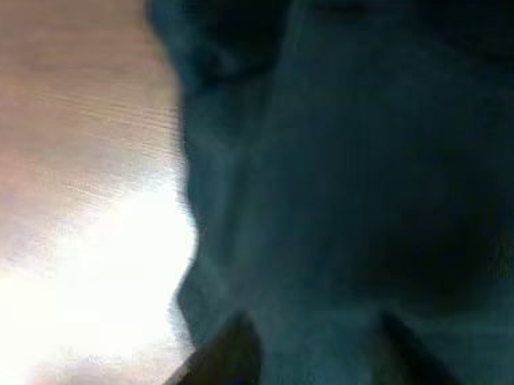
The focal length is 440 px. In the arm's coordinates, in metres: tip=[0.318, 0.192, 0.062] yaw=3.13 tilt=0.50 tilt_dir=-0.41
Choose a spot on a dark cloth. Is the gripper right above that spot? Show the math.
Dark cloth: at (459, 101)
Where the gripper would land: (397, 235)
Offset right in the image ≈ 0.016 m
Offset up in the image ≈ 0.047 m
Image right, in the arm's axes = (cos(yaw), sin(yaw)) = (cos(3.13), sin(3.13)) = (-1.000, 0.012)
Image up, in the arm's axes = (-sin(yaw), cos(yaw)) = (-0.012, -1.000)
Move = offset right × image right + offset up × image up = 0.016 × (-1.000, 0.012) + 0.047 × (-0.012, -1.000) = (-0.017, -0.047) m
Goal = tip + move = (0.318, 0.192) + (-0.017, -0.047) = (0.301, 0.145) m
Distance to move = √((-0.017)² + (-0.047)²) = 0.050 m
Lined up (within 0.02 m)? 0.050 ≥ 0.02, so no
